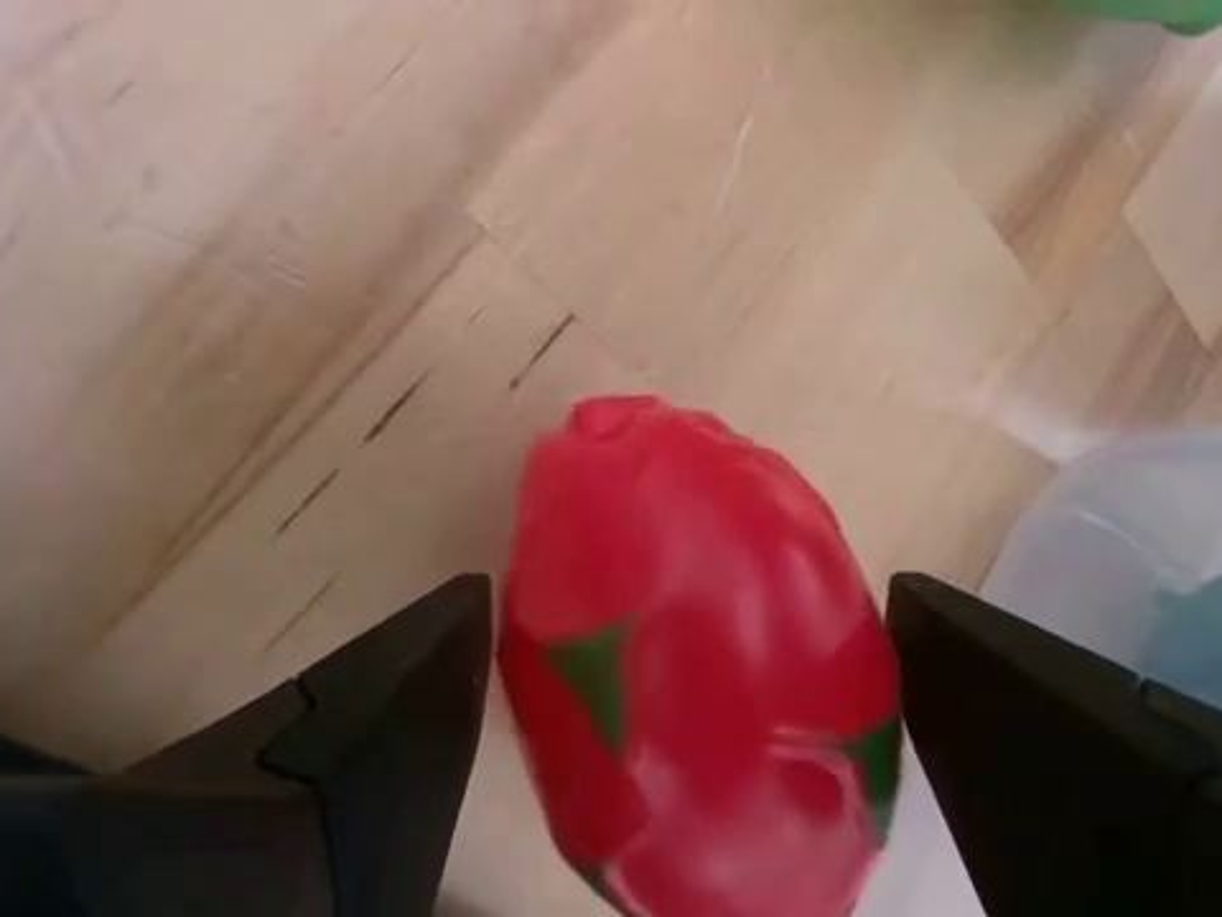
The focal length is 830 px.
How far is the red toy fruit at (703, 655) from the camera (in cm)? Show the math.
Physical size ≈ 4.5 cm
Endpoints: (497, 655), (897, 655)
Apparent size = 897 − 497 = 400 px
Distance from the camera = focal length × physical size ÷ apparent size = 830 × 4.5 ÷ 400 = 9.3 cm
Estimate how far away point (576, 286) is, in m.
0.116
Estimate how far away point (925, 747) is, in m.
0.097
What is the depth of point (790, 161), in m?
0.128
